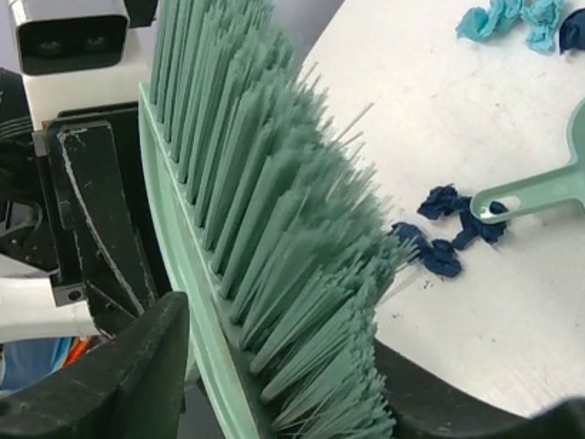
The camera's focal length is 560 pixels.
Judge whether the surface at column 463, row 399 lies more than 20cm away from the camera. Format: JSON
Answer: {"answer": false}
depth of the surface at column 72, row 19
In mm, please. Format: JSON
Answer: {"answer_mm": 204}
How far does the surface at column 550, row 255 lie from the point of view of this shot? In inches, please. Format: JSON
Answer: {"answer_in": 18}
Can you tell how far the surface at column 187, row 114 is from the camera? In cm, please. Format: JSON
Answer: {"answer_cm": 13}
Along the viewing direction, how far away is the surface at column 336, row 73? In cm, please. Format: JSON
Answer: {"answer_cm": 70}
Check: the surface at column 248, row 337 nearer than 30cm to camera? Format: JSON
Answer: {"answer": true}
